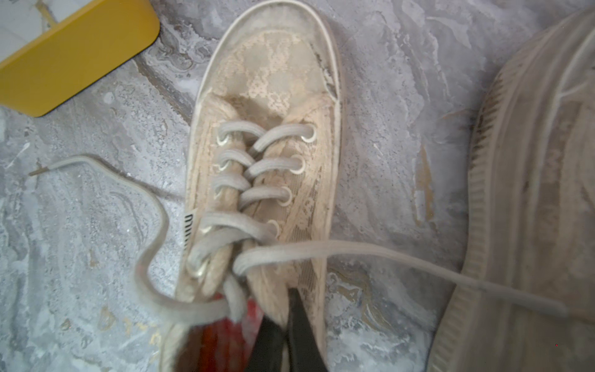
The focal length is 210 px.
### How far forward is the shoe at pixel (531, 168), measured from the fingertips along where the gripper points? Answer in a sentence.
Along the tool axis, the shoe at pixel (531, 168) sits beyond the tool tip by 2.9 centimetres.

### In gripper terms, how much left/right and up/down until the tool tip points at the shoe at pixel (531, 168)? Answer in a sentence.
The end effector points straight at the shoe at pixel (531, 168) after shifting 11.6 centimetres right and 5.0 centimetres up.

